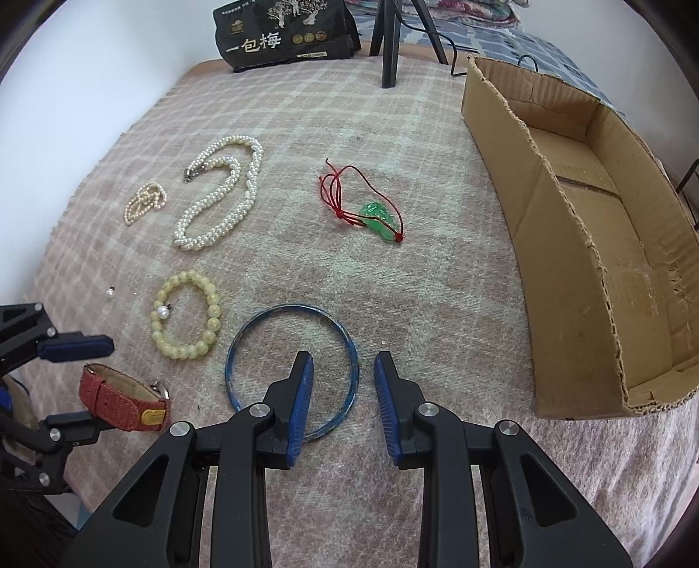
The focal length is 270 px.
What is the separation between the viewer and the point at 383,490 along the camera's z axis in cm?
9.5

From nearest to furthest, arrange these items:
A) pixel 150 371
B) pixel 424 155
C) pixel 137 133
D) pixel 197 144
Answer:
pixel 150 371 → pixel 424 155 → pixel 197 144 → pixel 137 133

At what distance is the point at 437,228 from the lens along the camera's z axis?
14.4cm

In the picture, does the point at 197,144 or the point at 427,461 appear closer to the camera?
the point at 427,461

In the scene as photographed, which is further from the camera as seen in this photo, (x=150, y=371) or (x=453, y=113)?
(x=453, y=113)

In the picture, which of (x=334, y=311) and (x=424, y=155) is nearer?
(x=334, y=311)

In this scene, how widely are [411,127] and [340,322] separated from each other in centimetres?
17.1

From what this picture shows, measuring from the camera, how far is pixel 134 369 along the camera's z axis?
0.14 m

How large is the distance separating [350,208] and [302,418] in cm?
12.0

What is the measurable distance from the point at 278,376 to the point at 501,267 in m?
0.13

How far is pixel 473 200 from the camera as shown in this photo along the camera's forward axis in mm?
149

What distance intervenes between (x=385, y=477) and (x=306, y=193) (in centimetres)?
16.8

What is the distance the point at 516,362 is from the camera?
0.11 m

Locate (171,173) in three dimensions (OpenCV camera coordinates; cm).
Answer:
(-17.4, -11.8, 21.2)

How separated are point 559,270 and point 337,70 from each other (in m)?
0.34

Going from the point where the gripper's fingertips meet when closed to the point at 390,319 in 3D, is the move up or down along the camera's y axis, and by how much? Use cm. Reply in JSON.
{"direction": "up", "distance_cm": 2.3}

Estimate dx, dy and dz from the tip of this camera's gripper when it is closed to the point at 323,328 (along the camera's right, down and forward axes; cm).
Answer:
(-1.1, -1.8, 0.1)

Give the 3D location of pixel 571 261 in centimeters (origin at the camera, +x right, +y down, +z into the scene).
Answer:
(8.3, -1.0, 7.2)

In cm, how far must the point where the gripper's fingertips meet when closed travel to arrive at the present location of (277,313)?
4.3

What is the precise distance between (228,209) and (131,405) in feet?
0.47

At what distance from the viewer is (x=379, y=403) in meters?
0.10

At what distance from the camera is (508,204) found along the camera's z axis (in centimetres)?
12.9

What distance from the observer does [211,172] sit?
200 millimetres

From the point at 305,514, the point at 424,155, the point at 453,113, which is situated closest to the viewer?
the point at 305,514

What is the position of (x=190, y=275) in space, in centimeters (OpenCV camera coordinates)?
(-9.7, -0.9, 15.1)

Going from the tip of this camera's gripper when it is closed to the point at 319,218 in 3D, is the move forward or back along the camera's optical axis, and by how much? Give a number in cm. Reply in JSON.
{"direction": "forward", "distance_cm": 2.8}

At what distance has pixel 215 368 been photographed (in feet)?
0.42
